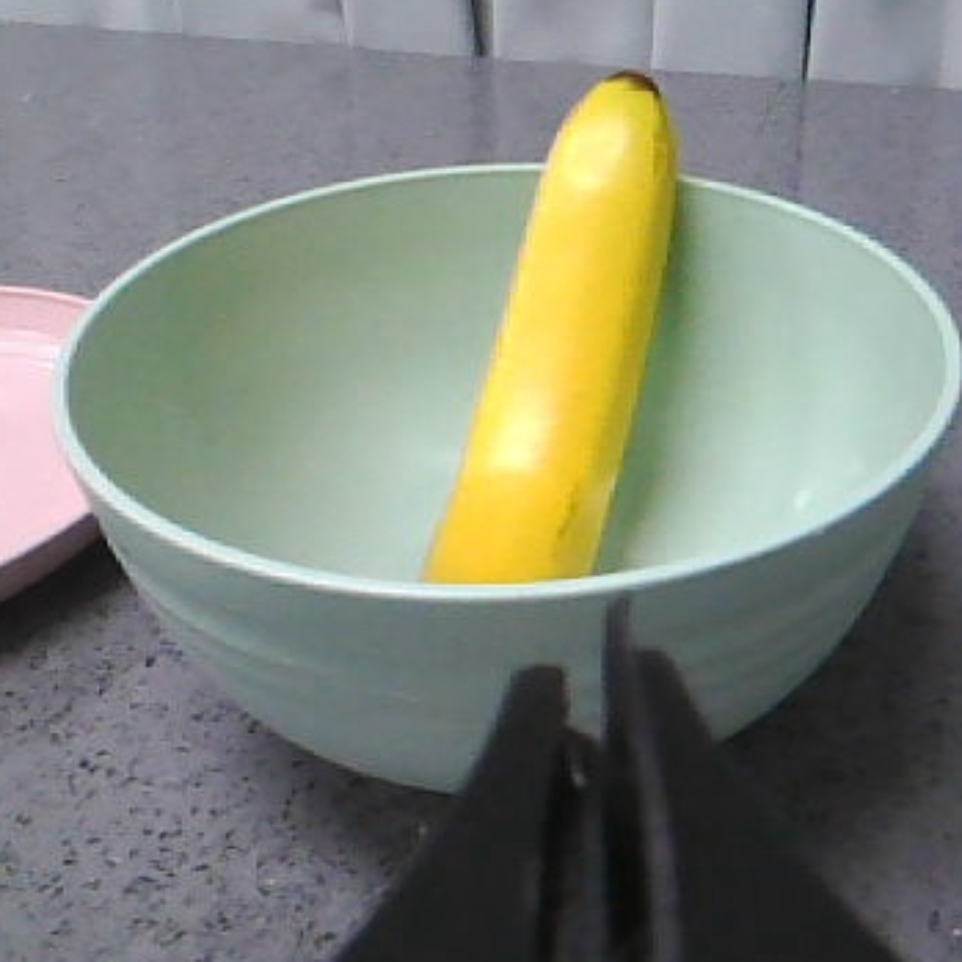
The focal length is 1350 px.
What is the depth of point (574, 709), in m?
0.102
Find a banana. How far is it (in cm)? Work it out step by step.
Pixel: (552, 423)
Edge pixels: (501, 317), (644, 359)
Span in the image = sqrt((644 - 501)^2 + (359 - 317)^2) = 149 px
True span ≈ 3.9 cm
Depth = focal length * true span / span in the image = 1350 * 3.9 / 149 = 35.3 cm
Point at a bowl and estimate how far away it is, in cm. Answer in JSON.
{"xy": [263, 398], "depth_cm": 36.9}
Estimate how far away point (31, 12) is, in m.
0.913
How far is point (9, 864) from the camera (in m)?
0.299
